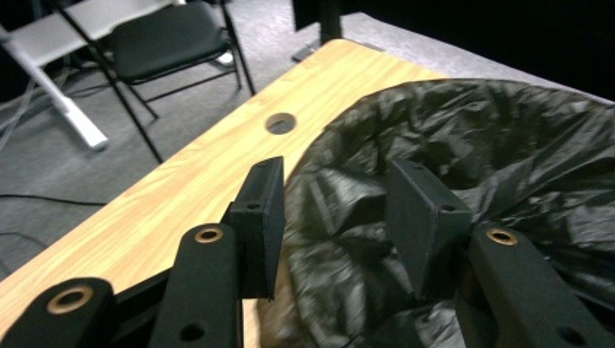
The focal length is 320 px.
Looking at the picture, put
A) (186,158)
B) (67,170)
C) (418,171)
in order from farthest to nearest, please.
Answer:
(67,170)
(186,158)
(418,171)

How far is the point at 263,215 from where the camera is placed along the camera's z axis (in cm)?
7.5

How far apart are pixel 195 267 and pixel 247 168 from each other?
39.2 centimetres

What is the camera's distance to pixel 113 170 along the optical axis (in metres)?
1.31

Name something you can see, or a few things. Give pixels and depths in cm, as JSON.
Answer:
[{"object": "bag", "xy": [472, 145], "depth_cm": 22.6}]

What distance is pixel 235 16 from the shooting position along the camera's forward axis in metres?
2.04

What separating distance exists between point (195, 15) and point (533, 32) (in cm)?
119.9

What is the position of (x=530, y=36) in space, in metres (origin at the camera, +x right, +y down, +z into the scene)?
(0.789, -0.488, 1.107)

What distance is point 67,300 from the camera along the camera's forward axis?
5.5cm

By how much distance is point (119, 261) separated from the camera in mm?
376

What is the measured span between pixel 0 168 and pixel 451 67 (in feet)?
6.79

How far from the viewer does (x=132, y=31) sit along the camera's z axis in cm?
110.3

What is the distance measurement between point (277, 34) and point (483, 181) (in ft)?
6.07

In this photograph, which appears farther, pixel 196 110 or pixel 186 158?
pixel 196 110

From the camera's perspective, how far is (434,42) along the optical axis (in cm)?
154.9

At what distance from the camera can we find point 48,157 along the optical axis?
4.594 ft

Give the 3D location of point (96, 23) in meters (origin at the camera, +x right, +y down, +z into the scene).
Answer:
(-0.975, -0.696, 1.442)

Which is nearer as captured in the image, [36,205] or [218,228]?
[218,228]
